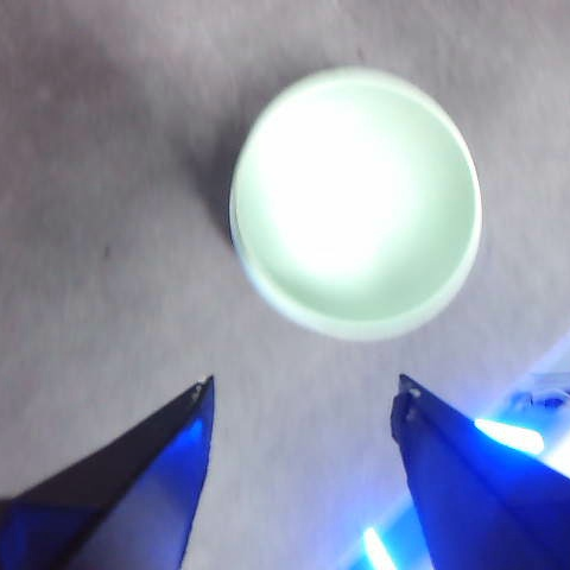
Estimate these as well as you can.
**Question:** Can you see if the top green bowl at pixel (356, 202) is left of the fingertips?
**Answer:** nope

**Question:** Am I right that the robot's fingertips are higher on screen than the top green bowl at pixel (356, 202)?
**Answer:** nope

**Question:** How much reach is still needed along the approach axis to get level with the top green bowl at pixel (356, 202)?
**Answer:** 25.4 cm

